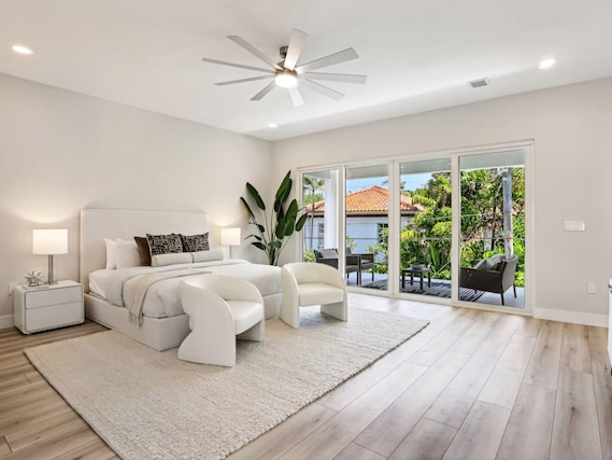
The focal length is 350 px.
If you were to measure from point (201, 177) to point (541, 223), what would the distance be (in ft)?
16.1

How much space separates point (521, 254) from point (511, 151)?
4.37 ft

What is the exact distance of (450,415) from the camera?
2.10m

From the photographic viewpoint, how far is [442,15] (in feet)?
8.79

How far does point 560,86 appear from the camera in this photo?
4.02m

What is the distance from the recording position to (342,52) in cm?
265

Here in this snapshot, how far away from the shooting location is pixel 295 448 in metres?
1.80

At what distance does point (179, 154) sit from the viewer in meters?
5.43

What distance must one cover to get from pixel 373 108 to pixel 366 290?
285cm

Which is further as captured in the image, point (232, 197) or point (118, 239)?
point (232, 197)

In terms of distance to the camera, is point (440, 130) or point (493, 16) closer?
point (493, 16)

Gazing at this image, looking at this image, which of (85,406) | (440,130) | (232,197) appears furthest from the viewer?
(232,197)

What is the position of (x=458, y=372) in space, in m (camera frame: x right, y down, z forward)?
(1.20, 1.11, 2.69)

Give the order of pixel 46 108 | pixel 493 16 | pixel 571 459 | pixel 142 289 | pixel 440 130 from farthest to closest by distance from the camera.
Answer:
pixel 440 130, pixel 46 108, pixel 142 289, pixel 493 16, pixel 571 459

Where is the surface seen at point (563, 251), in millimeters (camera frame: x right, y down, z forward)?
(3022, 253, 4015)

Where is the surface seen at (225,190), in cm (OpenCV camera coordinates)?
(-140, -69, 611)

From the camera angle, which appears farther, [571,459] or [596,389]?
[596,389]

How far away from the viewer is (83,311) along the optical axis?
397cm

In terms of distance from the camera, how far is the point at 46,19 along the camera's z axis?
9.26 feet

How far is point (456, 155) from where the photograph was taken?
15.8 feet

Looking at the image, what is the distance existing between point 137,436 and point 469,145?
476cm

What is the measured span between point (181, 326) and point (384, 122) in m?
4.19

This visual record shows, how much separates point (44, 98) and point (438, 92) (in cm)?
468
